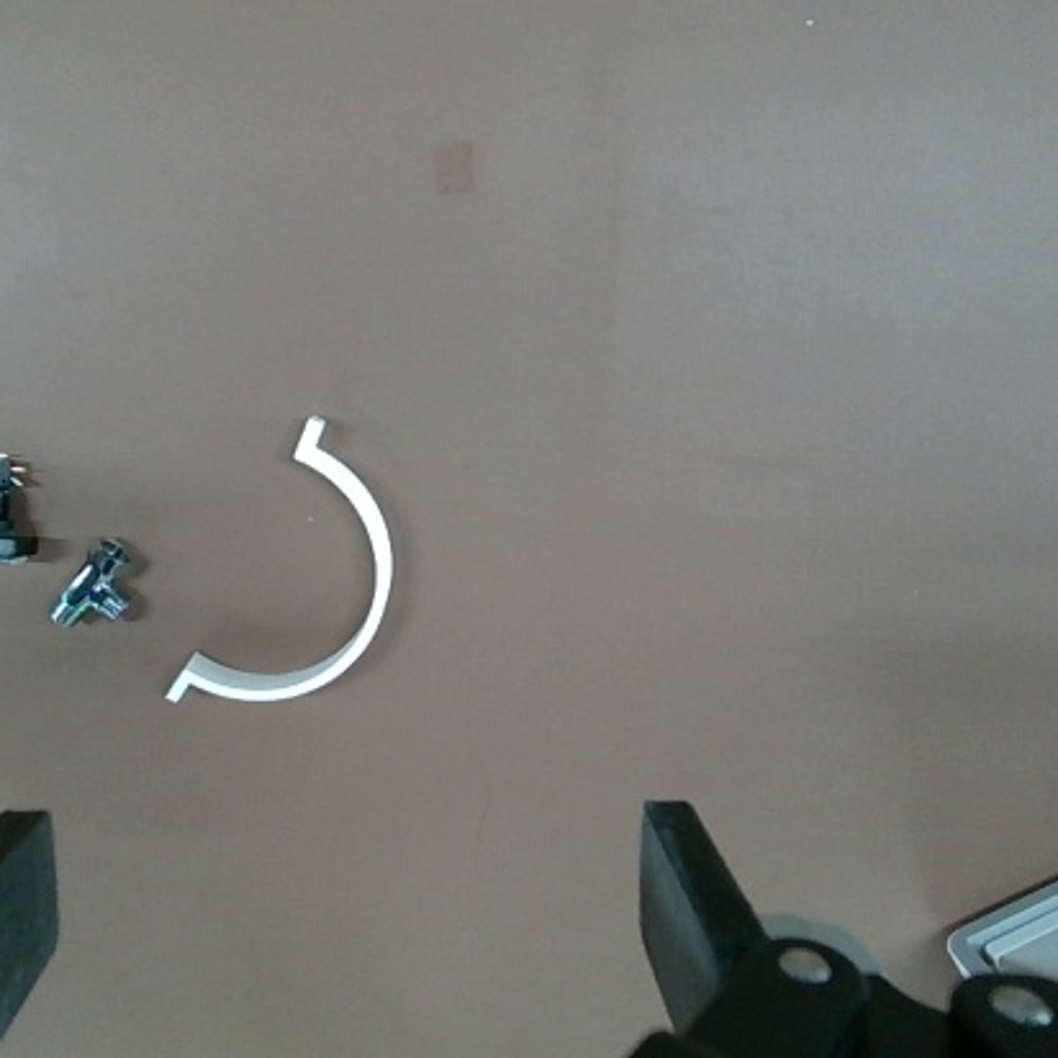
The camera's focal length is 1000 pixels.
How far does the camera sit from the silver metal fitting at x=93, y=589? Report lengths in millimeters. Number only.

598

